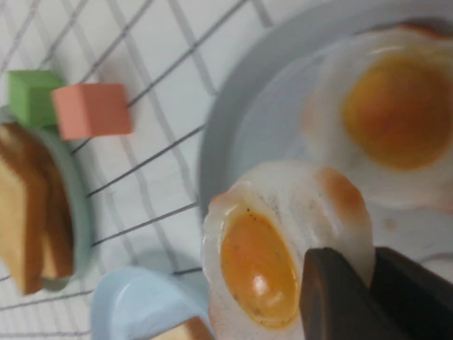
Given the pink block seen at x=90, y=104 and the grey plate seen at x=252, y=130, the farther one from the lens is the pink block.
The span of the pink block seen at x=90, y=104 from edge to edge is 33mm.
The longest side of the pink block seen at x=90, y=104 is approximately 49mm.
